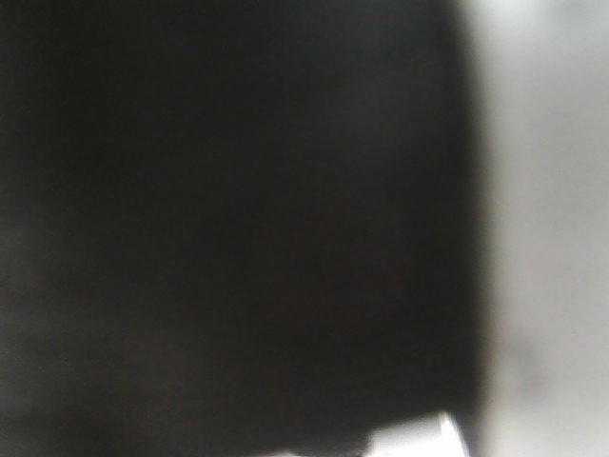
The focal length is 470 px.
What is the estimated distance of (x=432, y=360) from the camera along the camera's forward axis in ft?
0.578

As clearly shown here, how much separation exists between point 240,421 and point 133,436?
0.283 ft

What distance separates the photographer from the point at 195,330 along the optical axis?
17.5cm

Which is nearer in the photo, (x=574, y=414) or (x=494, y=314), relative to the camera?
(x=574, y=414)

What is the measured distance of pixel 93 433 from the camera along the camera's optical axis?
73 mm

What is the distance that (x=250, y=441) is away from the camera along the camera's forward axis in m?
0.167

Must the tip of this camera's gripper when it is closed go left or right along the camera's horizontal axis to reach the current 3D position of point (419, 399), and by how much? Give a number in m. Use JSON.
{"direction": "right", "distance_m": 0.040}

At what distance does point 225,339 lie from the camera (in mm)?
175

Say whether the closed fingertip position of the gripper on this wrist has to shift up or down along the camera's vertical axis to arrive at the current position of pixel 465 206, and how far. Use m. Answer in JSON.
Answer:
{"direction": "up", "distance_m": 0.036}

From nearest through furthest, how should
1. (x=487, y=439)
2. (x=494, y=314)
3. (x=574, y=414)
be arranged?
(x=574, y=414)
(x=487, y=439)
(x=494, y=314)

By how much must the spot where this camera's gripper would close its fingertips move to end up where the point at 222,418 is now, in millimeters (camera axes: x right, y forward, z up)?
(-31, 52, -40)

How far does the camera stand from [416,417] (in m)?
0.171

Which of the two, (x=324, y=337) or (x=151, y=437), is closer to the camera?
(x=151, y=437)

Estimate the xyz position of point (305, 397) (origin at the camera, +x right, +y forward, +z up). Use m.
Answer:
(0.002, 0.171, -0.065)

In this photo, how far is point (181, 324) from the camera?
0.175 metres

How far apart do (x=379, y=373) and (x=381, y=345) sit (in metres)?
0.010

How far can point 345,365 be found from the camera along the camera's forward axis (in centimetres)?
17.4

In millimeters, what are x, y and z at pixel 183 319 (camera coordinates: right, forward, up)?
(-44, 175, -38)

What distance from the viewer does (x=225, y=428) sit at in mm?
168

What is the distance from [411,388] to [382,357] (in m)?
0.015

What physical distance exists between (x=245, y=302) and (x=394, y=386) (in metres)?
0.063

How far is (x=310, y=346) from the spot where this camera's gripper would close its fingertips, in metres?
0.061

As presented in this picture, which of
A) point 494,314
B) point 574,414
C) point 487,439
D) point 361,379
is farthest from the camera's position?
point 494,314

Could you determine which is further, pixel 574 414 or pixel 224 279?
pixel 224 279

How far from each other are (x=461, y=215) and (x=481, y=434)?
0.347 feet

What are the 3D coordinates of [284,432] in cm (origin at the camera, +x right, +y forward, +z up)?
(-0.6, 16.7, -7.6)
